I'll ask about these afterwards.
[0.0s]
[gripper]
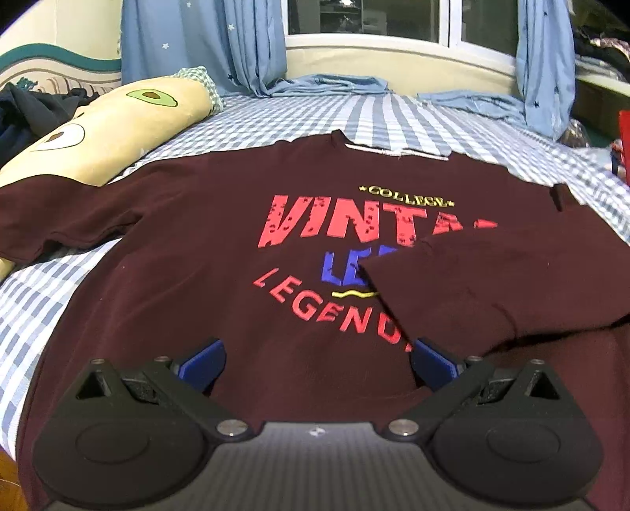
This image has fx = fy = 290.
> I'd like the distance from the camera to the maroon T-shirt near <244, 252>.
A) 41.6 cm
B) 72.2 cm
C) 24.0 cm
C
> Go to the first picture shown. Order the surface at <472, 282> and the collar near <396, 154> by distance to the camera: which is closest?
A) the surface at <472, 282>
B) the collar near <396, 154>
A
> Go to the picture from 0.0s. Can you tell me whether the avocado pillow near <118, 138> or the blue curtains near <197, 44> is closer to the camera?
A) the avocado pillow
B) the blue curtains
A
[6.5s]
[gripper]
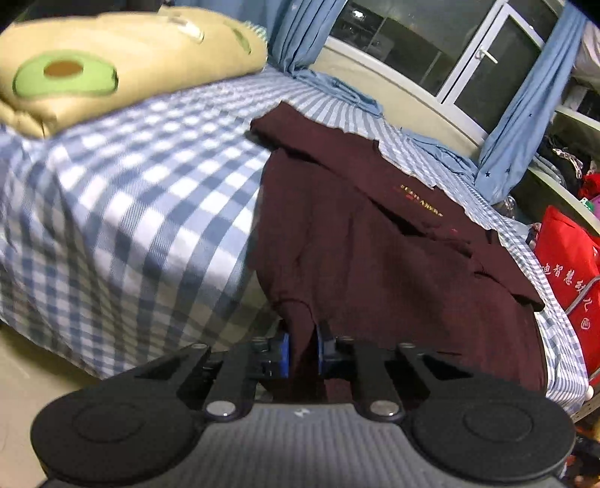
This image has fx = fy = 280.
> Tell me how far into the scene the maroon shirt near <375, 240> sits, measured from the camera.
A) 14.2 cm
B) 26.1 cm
B
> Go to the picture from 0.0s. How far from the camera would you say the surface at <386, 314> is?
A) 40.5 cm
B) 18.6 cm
B
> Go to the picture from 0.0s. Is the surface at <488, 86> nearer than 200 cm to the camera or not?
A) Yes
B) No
A
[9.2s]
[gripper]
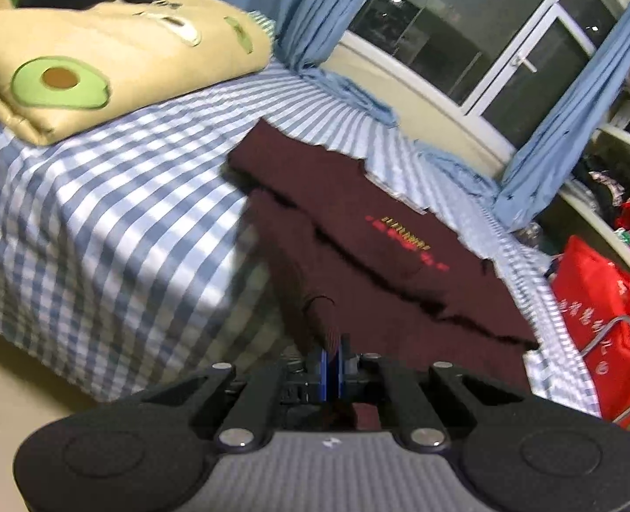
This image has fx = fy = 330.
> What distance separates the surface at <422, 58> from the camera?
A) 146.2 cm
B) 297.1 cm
A
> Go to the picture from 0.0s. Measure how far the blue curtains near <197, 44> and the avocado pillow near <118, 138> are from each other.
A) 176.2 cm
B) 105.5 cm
B
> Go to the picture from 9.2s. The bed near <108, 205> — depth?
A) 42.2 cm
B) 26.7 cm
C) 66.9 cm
B
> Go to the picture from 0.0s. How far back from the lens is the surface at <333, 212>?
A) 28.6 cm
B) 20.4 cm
A
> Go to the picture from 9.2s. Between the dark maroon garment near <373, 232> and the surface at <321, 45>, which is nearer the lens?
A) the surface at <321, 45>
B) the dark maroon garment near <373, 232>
B
